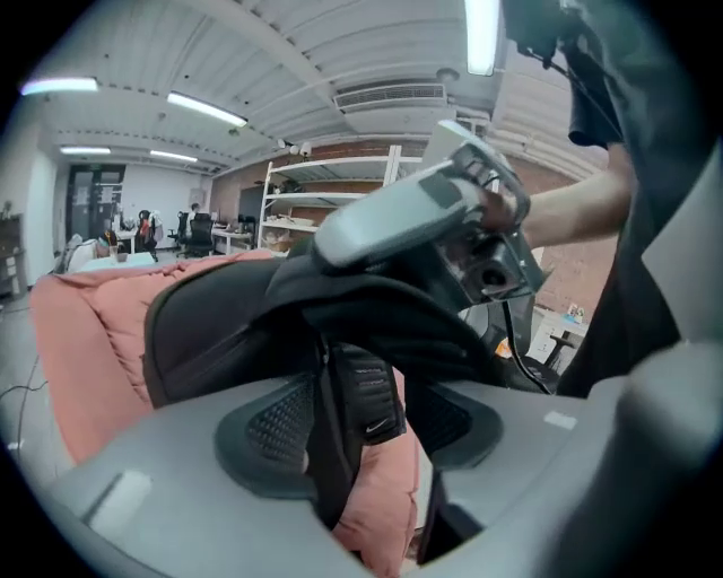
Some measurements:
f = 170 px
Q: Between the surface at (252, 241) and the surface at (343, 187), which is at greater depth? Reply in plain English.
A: Ranking the surface at (252, 241) and the surface at (343, 187) by depth, the farther comes out as the surface at (252, 241).
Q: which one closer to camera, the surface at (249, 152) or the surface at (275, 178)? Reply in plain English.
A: In the comparison between the surface at (249, 152) and the surface at (275, 178), the closer to the camera is the surface at (275, 178).
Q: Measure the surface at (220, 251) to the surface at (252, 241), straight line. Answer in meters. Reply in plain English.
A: The straight-line distance between the surface at (220, 251) and the surface at (252, 241) is 2.0 m.
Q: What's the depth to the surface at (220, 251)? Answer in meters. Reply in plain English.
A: Measured from the camera, the surface at (220, 251) is 4.1 m away.
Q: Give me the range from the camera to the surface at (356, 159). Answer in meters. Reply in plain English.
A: The camera sees the surface at (356, 159) at a depth of 1.6 m.
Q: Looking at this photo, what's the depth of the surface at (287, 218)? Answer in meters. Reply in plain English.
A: Looking through the camera, the surface at (287, 218) is about 2.2 m away.
